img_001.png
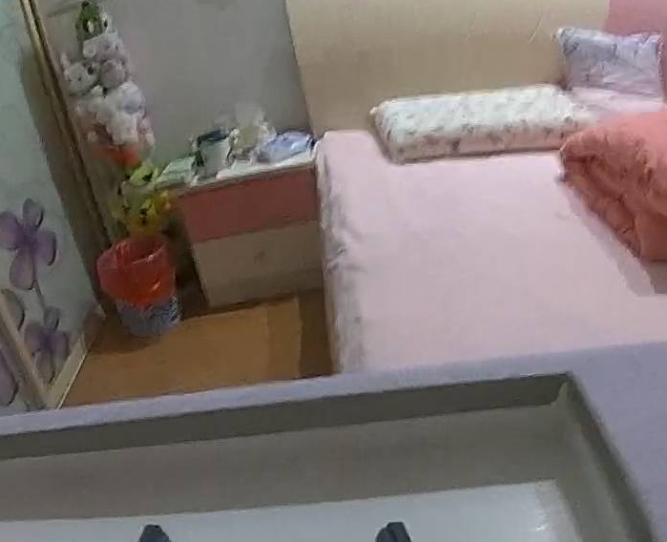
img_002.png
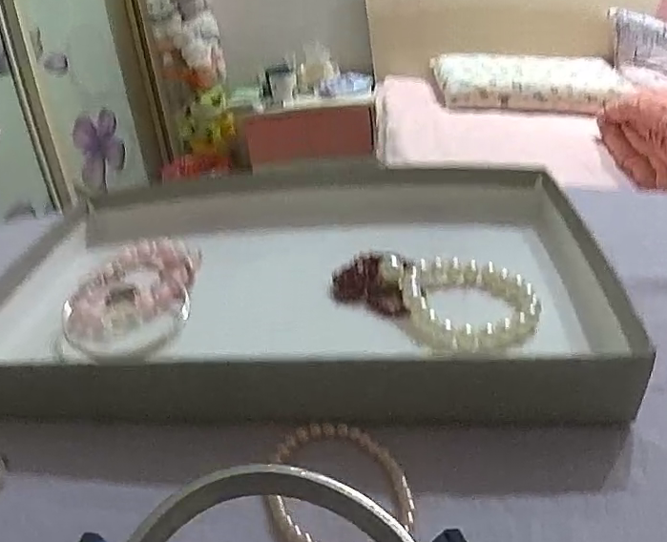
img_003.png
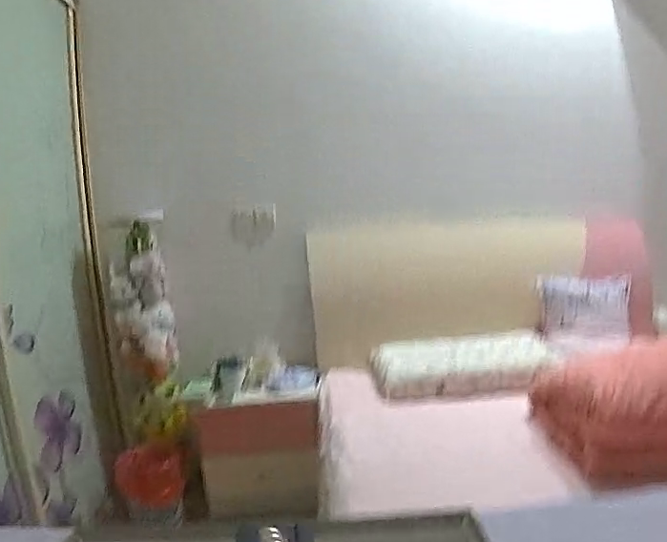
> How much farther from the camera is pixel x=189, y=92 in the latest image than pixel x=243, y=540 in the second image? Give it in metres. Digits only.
2.11
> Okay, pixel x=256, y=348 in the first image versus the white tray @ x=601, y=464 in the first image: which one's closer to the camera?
white tray @ x=601, y=464 in the first image
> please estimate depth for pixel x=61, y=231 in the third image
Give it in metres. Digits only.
2.00
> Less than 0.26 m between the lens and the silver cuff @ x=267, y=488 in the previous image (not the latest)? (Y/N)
Y.
